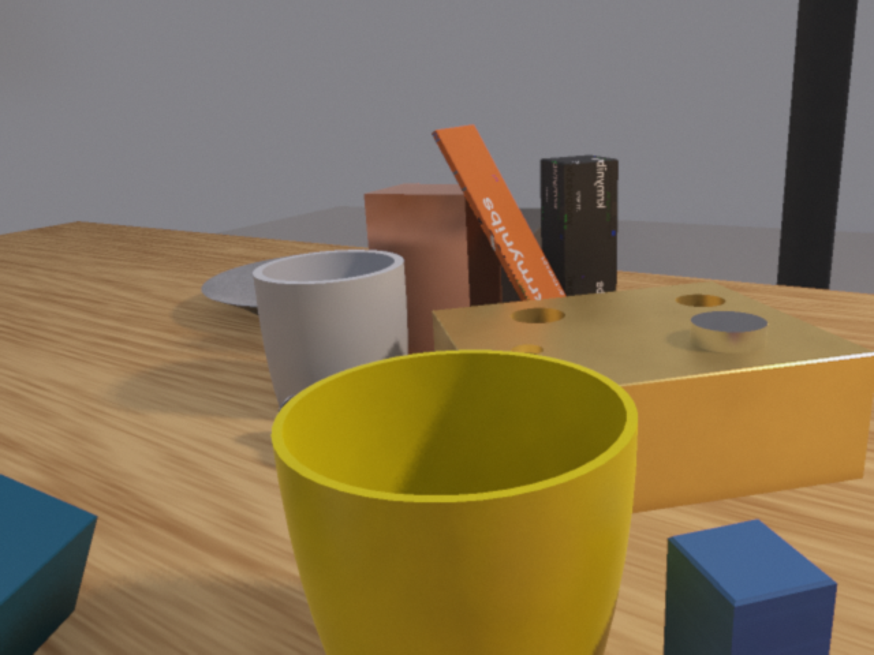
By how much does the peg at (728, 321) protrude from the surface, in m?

~0.008 metres.

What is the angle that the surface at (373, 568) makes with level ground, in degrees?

~87°.

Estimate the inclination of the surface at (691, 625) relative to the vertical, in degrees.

~0°.

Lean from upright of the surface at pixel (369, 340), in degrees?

~2°.

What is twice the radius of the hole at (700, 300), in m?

~0.023 metres.

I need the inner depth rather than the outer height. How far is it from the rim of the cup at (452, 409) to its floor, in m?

~0.077 metres.

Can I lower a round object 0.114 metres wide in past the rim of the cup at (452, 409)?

No.

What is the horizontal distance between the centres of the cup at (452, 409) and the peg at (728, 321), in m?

~0.168 metres.

